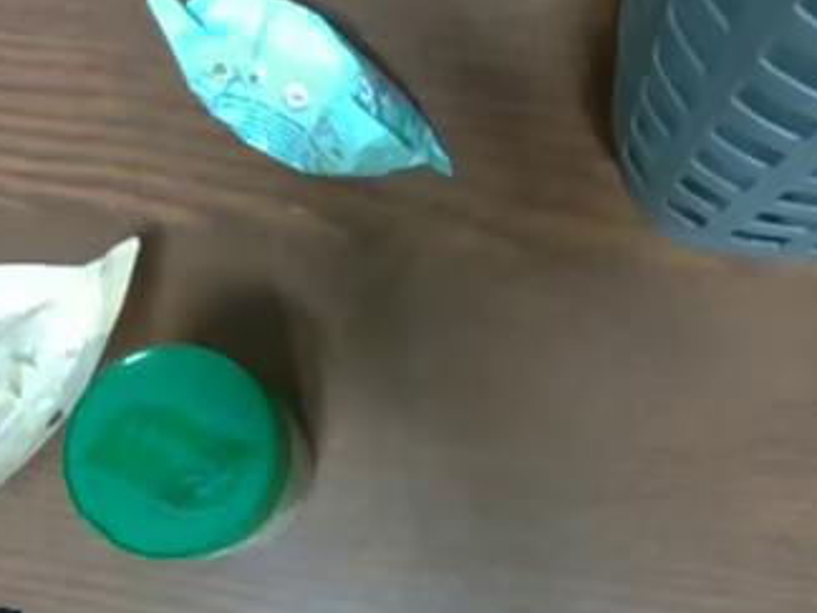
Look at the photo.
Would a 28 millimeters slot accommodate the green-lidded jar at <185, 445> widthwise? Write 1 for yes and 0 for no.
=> 0
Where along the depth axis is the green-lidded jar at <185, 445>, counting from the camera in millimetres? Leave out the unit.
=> 248
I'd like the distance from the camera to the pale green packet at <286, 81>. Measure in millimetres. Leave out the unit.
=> 320
